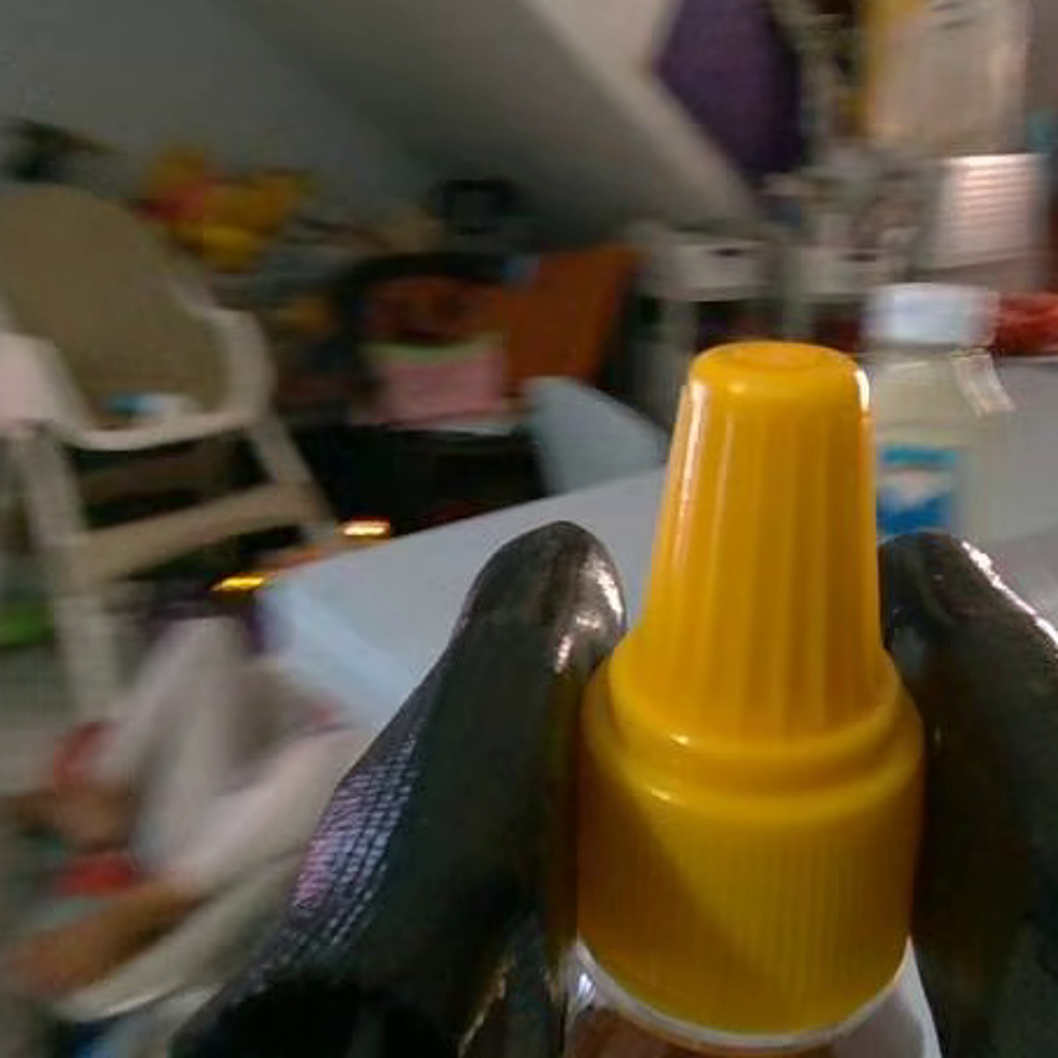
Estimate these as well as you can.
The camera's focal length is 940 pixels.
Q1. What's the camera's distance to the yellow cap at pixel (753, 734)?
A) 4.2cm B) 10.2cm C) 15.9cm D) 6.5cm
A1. D

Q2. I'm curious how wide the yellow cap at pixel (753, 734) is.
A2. 2.5cm

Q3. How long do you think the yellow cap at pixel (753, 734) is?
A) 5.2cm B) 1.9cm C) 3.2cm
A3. A

